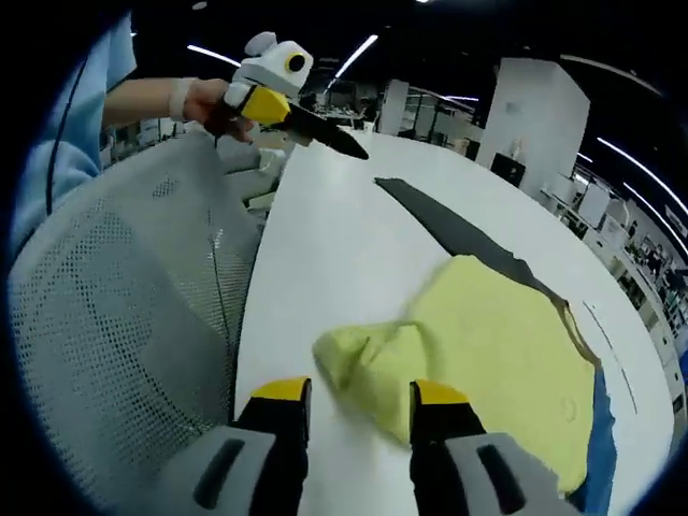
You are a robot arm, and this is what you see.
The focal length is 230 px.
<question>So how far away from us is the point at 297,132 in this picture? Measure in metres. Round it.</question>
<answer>0.21 m or so.</answer>
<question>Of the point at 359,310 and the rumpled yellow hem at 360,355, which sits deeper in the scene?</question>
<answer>The point at 359,310 is deeper.</answer>
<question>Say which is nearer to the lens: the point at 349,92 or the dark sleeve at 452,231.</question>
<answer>The dark sleeve at 452,231 is closer to the camera.</answer>
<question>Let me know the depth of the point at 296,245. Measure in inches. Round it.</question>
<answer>10 in.</answer>
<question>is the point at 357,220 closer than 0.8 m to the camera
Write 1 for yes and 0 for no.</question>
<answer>1</answer>
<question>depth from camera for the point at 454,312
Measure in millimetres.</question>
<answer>Depth: 190 mm.</answer>
